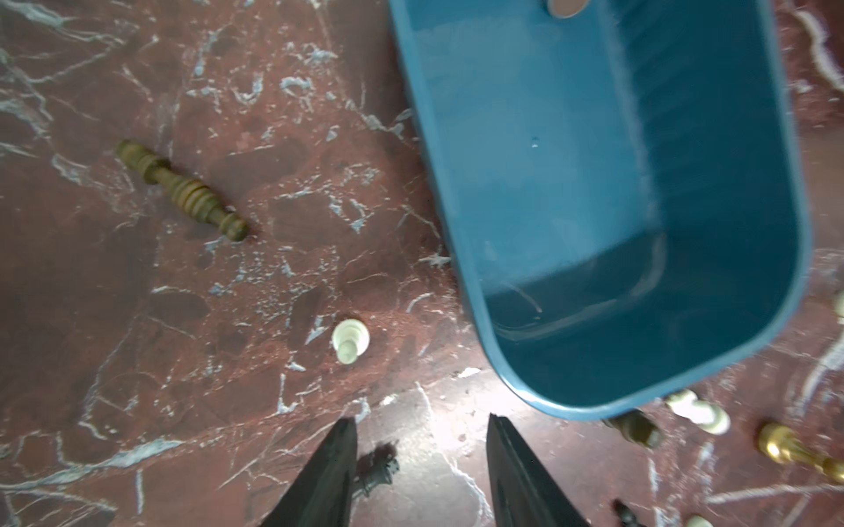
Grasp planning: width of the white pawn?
about 2.0 cm

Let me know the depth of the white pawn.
about 15.9 cm

